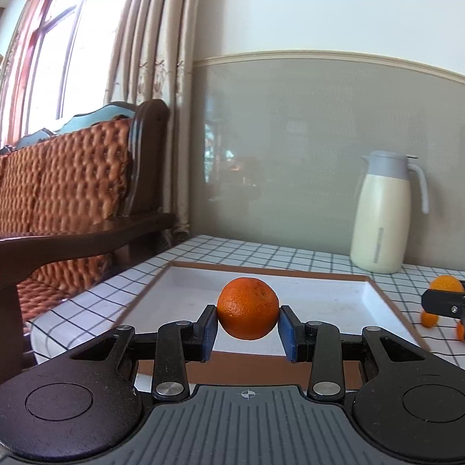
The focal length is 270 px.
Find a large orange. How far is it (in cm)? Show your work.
Position in the image: (247, 306)
Edges: (216, 308), (278, 308)
Apparent size = 278 - 216 = 62 px
Real size ≈ 3.3 cm
Depth = focal length × real size / apparent size = 270 × 3.3 / 62 = 14.4 cm
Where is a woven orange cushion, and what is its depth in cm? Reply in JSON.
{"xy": [38, 297], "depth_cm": 60.9}
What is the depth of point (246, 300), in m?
0.135
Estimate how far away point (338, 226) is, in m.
0.699
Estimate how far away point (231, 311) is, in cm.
13.5
